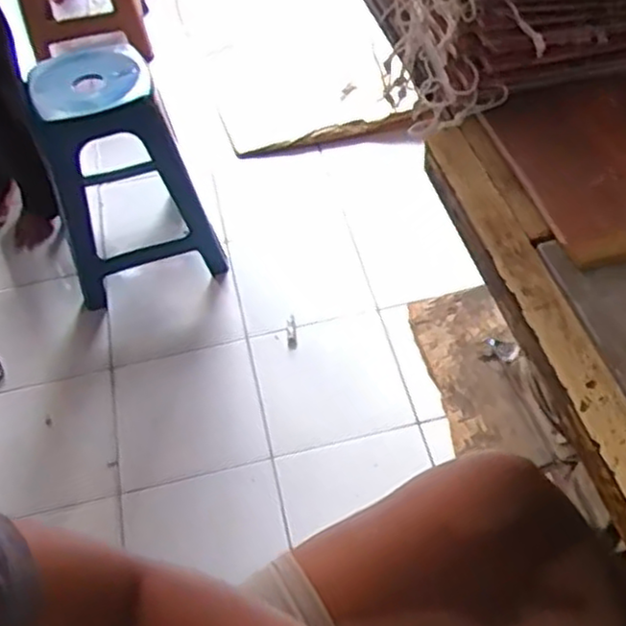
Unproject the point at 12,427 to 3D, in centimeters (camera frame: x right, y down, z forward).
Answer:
(-67.6, 25.8, 165.1)

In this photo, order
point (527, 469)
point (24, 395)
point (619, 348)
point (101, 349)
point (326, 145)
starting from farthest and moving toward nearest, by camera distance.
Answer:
point (326, 145)
point (101, 349)
point (24, 395)
point (527, 469)
point (619, 348)

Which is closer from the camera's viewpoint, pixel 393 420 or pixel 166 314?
pixel 393 420

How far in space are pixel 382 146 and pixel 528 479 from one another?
5.170 feet

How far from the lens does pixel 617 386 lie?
472 millimetres

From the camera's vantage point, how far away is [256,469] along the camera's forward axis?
1.484m

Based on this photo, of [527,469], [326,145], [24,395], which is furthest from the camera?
[326,145]

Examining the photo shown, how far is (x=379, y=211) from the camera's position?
198.2 centimetres

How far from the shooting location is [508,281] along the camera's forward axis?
54.0 centimetres

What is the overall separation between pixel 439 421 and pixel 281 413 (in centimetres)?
33.1

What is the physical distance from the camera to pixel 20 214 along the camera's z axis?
191.8 cm

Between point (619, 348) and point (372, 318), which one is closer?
point (619, 348)

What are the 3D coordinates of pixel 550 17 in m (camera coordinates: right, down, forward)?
(0.197, -0.244, 0.604)

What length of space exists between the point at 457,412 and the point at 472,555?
3.121 ft

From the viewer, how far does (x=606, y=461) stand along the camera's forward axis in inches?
17.59

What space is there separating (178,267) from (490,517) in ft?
4.242

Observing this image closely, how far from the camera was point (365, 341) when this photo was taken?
165.5 centimetres

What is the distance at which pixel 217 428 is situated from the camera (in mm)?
1605

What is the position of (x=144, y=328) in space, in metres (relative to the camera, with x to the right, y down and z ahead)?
(-0.418, 0.039, 1.820)

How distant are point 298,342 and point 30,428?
627mm

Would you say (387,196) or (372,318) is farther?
(387,196)

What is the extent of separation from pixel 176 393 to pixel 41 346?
54.0cm

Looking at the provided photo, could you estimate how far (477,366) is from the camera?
158.1cm
